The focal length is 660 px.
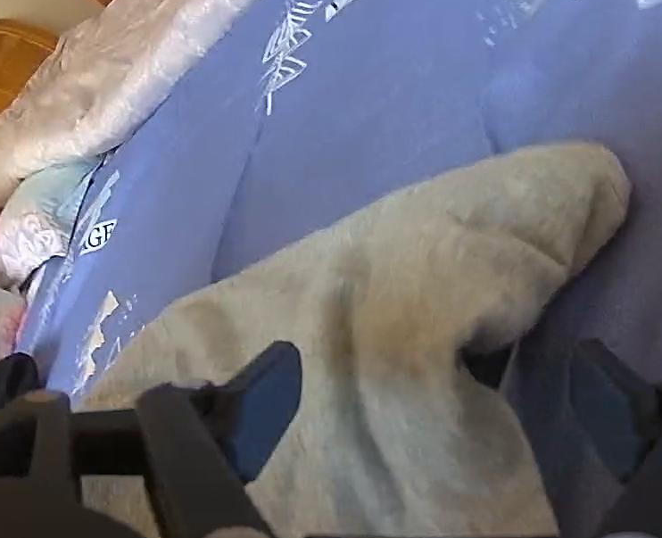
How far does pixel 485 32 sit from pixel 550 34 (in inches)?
2.50

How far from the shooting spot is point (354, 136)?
0.443 m

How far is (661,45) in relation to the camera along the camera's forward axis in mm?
250

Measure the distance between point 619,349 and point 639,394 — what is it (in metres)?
0.118

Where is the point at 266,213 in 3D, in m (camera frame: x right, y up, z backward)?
(-0.048, 0.040, -0.496)

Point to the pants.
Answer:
[411, 247]

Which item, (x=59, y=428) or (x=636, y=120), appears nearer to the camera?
(x=59, y=428)

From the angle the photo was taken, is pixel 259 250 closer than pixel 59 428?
No

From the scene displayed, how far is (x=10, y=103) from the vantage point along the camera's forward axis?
1767mm

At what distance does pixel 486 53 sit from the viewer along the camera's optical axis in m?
0.363

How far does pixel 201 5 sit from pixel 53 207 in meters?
0.504

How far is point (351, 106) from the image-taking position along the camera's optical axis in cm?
47.2

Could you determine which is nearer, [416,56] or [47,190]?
[416,56]

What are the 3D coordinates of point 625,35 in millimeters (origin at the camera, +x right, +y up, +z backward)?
(134, 107, -272)

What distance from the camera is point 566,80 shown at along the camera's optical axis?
0.957 feet

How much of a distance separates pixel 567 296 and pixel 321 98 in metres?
0.351

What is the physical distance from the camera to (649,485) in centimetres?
6.6

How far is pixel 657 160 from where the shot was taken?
0.733 ft
